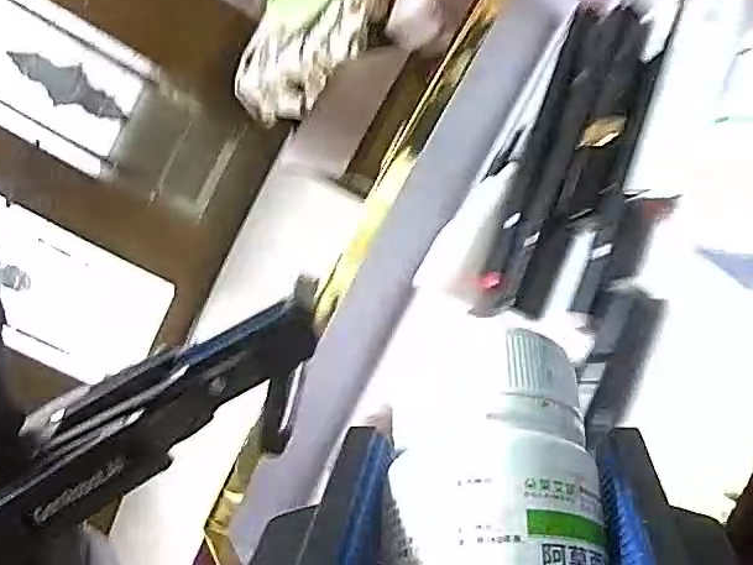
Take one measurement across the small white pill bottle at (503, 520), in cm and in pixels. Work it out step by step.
Physical span ≈ 3.0 cm
Endpoints: (386, 527), (601, 515)
Span in pixels = √((601 − 386)² + (527 − 515)²) = 215 px
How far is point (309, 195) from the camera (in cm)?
265.1
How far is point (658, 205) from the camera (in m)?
0.223
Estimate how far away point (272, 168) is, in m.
3.112
